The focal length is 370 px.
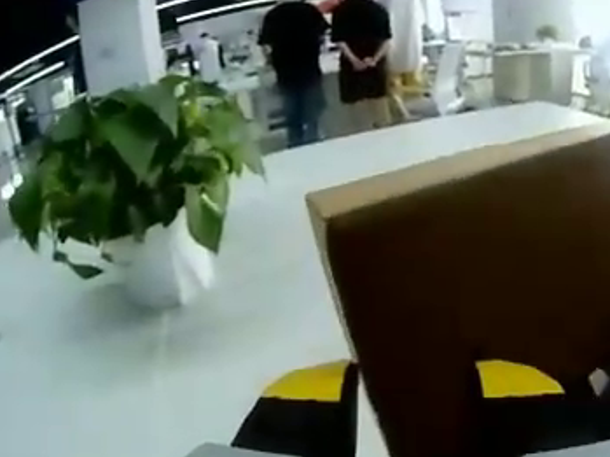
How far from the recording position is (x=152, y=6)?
4.695 meters

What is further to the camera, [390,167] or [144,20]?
[144,20]

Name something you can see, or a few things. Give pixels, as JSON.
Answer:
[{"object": "table", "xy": [51, 396]}, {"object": "potted plant", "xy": [130, 177]}]

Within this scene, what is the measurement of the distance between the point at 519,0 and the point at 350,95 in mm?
4485

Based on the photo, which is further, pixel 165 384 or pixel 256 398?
pixel 165 384

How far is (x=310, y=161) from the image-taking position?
2.940ft

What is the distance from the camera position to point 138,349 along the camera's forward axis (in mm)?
435

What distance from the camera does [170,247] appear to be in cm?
45.6

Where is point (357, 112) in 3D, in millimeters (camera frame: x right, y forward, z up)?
(372, 2665, 864)

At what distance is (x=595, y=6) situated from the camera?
3241mm

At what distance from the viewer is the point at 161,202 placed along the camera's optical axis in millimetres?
417

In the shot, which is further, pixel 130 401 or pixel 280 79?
pixel 280 79

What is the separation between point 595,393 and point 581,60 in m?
4.827

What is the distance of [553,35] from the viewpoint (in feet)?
11.485

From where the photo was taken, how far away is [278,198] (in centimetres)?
74.1

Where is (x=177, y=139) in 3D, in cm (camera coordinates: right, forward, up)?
(-15.8, 41.8, 10.0)

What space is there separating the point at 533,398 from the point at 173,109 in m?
0.381

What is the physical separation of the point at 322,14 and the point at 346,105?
2.365 ft
